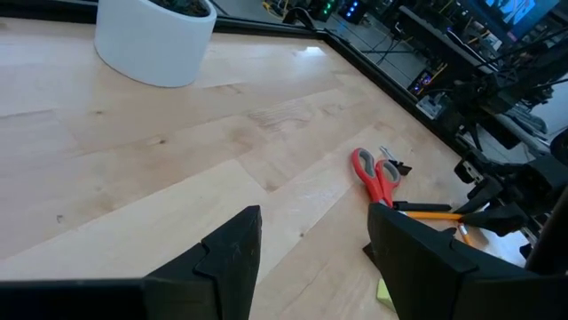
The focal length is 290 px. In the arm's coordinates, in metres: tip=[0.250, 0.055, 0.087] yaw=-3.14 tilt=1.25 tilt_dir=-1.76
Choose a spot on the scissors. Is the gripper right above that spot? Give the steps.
Scissors: pixel (372, 176)
Going straight down, the gripper lands at: (219, 306)
Error right in the image ≈ 0.155 m
Error up in the image ≈ 0.178 m
Image right, in the arm's axes = (cos(yaw), sin(yaw)) = (cos(-3.14), sin(-3.14)) = (-1.000, -0.002)
Image up, in the arm's axes = (-sin(yaw), cos(yaw)) = (0.002, -1.000)
Move = error right * image right + error up * image up = 0.155 * (-1.000, -0.002) + 0.178 * (0.002, -1.000) = (-0.155, -0.178) m
Goal = tip + move = (0.250, 0.055) + (-0.155, -0.178) = (0.095, -0.123) m
Distance to move = sqrt((-0.155)^2 + (-0.178)^2) = 0.236 m
Lined up (within 0.02 m)? 0.236 >= 0.02, so no
